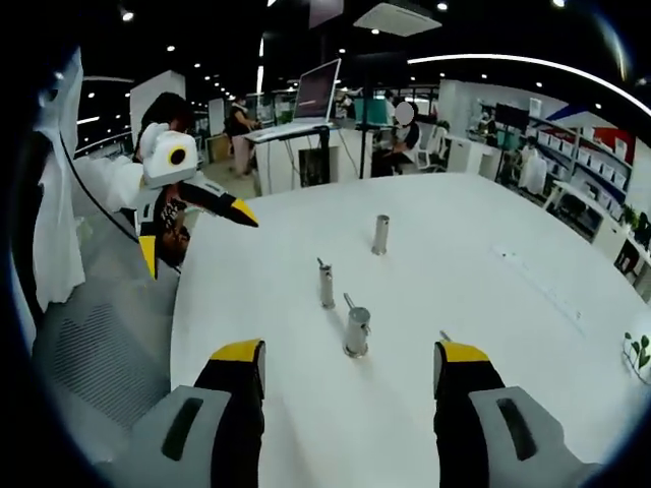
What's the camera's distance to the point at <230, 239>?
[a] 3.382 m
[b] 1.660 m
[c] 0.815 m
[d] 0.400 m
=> [d]
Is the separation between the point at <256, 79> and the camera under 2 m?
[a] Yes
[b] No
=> [b]
